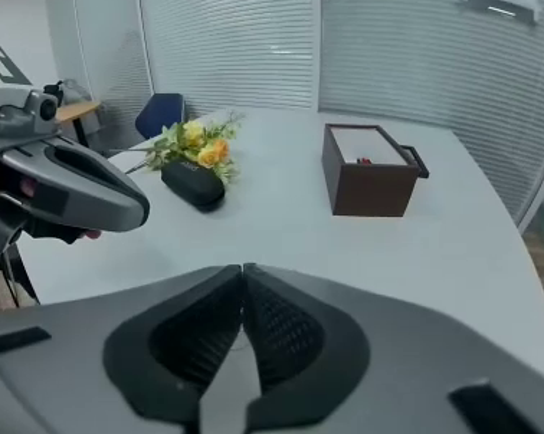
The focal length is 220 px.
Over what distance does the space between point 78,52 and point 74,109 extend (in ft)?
2.560

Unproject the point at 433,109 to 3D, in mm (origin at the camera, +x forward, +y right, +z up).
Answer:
(687, 641, 369)

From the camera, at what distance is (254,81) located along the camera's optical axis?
2.880ft

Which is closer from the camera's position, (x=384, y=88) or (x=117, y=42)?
(x=384, y=88)

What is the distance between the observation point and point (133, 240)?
31.2cm

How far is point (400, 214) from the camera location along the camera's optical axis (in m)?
0.361

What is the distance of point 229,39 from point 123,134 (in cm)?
147.5

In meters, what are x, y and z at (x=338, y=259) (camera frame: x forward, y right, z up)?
(0.307, 0.092, -0.060)

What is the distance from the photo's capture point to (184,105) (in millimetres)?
1126

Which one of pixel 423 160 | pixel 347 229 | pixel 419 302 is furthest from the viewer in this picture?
pixel 423 160

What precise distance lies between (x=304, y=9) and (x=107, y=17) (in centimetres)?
157.1

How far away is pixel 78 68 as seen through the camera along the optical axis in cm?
139.0

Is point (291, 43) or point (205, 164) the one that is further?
point (291, 43)

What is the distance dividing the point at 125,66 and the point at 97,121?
40.12 inches

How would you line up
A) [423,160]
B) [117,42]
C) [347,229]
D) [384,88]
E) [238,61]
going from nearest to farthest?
[347,229]
[423,160]
[384,88]
[238,61]
[117,42]

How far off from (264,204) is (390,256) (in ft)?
0.718

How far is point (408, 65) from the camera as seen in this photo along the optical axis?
2.049 ft

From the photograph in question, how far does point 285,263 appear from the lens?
30.2cm

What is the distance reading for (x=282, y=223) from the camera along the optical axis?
36.0 centimetres

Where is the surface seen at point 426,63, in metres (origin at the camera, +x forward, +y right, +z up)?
(0.594, 0.593, 0.511)

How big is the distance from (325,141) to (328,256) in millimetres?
262

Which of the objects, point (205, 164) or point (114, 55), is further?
point (114, 55)

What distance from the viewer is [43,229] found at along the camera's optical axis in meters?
0.131
